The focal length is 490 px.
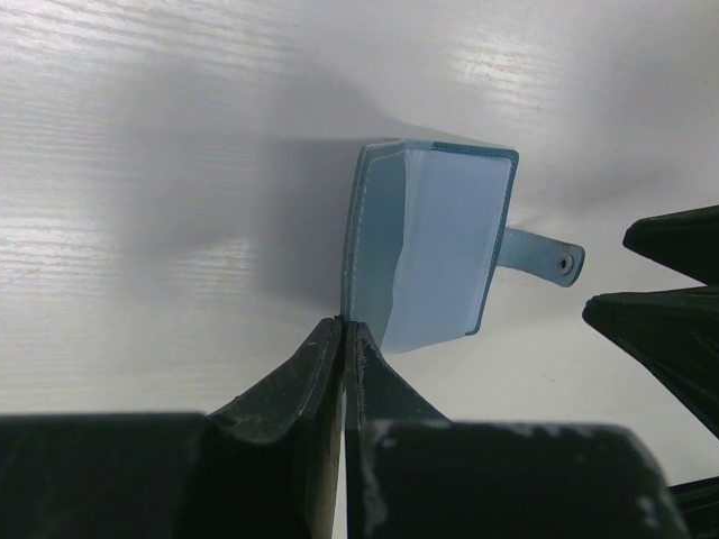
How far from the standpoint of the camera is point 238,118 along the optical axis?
199 millimetres

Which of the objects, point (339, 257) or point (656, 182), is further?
point (656, 182)

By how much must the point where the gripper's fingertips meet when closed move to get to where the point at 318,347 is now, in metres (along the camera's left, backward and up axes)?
(0.006, 0.034, 0.000)

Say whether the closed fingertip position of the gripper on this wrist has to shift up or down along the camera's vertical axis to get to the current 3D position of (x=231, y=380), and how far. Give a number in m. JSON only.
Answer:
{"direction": "down", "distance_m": 0.036}

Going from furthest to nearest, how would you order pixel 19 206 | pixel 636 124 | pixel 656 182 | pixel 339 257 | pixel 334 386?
pixel 656 182 > pixel 636 124 > pixel 339 257 > pixel 19 206 > pixel 334 386

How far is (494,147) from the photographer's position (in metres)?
0.244

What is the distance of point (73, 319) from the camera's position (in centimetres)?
20.2

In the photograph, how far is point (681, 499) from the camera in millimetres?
439

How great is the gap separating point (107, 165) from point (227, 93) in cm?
5.4

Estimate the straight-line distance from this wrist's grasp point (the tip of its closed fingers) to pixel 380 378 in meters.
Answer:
0.054

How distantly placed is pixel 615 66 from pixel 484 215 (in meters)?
0.106

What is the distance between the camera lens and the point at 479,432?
33mm

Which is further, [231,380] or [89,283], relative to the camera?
[231,380]

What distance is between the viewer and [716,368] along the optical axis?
159mm

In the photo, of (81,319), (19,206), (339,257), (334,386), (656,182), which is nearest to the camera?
(334,386)

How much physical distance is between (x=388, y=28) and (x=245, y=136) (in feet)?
0.250

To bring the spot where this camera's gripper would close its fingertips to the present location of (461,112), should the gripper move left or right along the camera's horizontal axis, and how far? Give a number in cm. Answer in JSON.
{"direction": "right", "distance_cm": 5.2}

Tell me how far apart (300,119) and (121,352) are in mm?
128

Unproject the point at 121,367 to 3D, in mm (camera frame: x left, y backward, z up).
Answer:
(106, -217, -44)

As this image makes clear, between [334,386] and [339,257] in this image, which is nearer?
[334,386]

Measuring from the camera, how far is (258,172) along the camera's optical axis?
20.9 cm

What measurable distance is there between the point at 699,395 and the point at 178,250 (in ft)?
0.677

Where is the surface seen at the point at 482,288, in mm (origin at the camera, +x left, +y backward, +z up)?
(-68, -267, -10)

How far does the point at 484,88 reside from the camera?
0.233m

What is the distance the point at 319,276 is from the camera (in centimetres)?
23.6

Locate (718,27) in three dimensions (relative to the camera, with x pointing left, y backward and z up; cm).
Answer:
(-20.1, -27.0, 13.6)

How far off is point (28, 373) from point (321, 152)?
0.156 m
